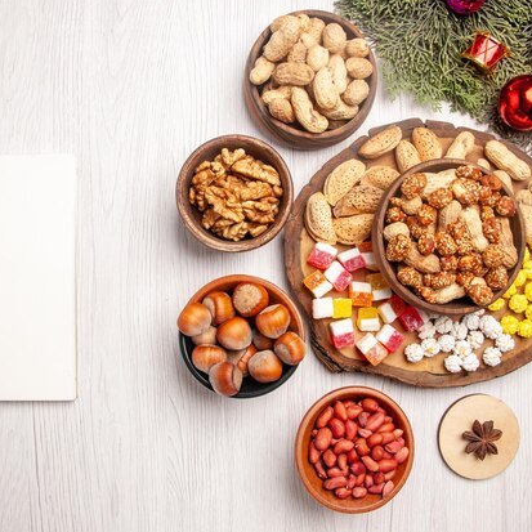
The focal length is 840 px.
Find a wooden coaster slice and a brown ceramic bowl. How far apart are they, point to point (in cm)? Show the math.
Wooden coaster slice: pixel (464, 423), depth ≈ 71.6 cm
Brown ceramic bowl: pixel (392, 267), depth ≈ 65.8 cm
Gap in the image plane ≈ 15.1 cm
Depth gap = 71.6 - 65.8 = 5.8 cm
Straight-line distance = √(gap in the image plane² + depth gap²) = √(15.1² + 5.8²) = 16.2 cm
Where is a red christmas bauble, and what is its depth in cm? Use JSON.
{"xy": [526, 102], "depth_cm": 69.5}
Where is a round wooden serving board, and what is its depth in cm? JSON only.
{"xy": [396, 358], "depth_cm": 69.7}
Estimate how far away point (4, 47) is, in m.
0.728
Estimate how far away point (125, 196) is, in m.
0.722
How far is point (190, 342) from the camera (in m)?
0.653
